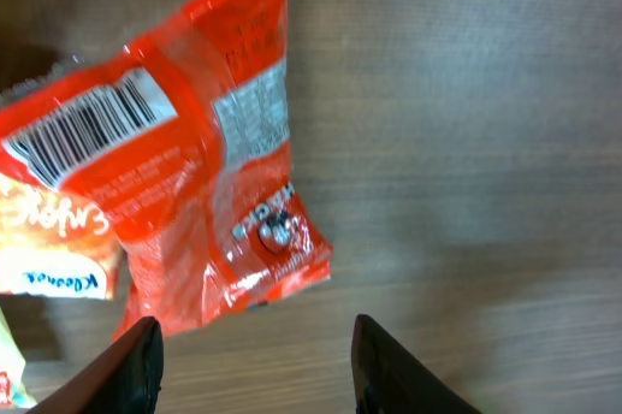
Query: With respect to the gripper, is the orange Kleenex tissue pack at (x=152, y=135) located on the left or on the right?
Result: left
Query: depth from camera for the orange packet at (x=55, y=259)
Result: ~0.154 meters
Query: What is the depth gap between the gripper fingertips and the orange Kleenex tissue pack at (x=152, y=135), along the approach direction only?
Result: ~0.034 meters
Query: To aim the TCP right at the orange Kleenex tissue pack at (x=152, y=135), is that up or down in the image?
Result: up
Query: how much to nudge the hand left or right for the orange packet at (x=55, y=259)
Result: left 0.080 meters
